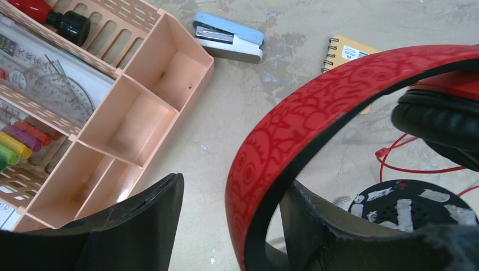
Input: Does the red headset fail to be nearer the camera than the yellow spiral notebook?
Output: no
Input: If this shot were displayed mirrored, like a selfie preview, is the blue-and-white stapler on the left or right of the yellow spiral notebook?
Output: right
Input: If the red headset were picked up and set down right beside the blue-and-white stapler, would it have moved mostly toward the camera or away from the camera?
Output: away from the camera
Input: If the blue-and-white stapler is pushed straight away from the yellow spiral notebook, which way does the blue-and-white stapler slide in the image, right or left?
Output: left
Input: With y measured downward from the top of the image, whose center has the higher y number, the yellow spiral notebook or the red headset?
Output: the red headset
